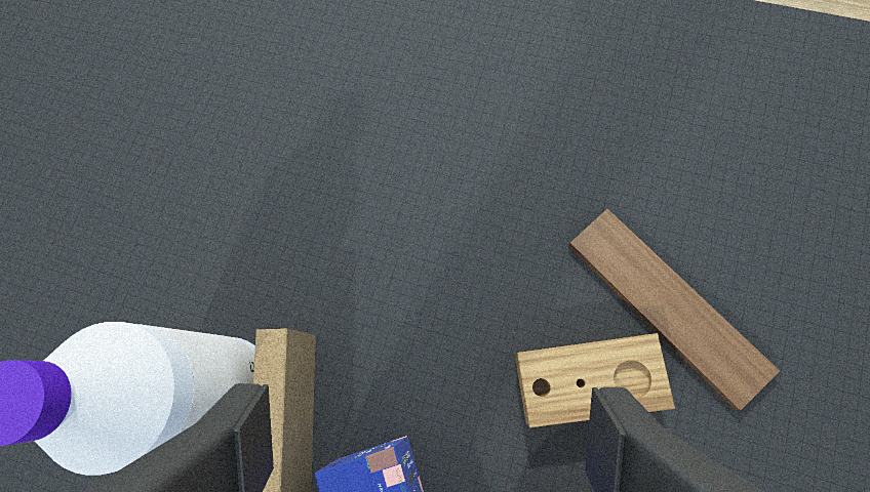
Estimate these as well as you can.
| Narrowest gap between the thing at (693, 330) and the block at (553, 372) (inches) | 0.3 |
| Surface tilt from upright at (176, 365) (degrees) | 0 |
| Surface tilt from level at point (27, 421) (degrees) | 1 |
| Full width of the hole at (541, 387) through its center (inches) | 0.4 |
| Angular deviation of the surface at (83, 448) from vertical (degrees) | 32 |
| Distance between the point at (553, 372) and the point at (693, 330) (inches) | 3.7 |
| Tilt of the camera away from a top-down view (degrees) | 14 |
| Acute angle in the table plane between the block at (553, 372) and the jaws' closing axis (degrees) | 8 |
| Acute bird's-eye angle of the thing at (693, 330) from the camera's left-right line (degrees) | 48 |
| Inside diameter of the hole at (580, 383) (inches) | 0.2 |
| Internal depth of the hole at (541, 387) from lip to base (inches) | 0.7 |
